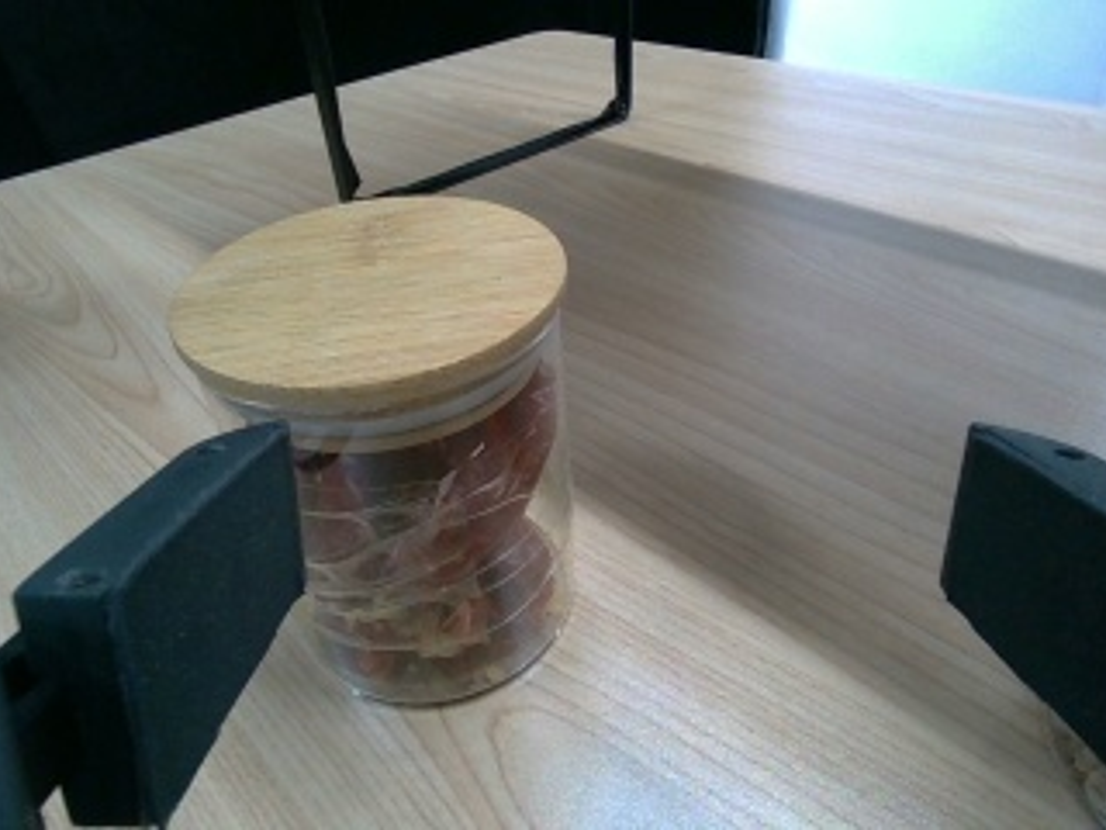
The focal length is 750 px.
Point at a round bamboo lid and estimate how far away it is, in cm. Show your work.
Location: (371, 302)
Edge pixels: (174, 335), (561, 280)
Span in pixels = √((561 − 174)² + (335 − 280)²) = 391 px
Real span ≈ 6.2 cm
Distance = focal length × real span ÷ span in pixels = 750 × 6.2 ÷ 391 = 11.9 cm
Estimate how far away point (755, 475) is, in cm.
20.7
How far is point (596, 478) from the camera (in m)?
0.21
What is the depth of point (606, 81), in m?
0.54
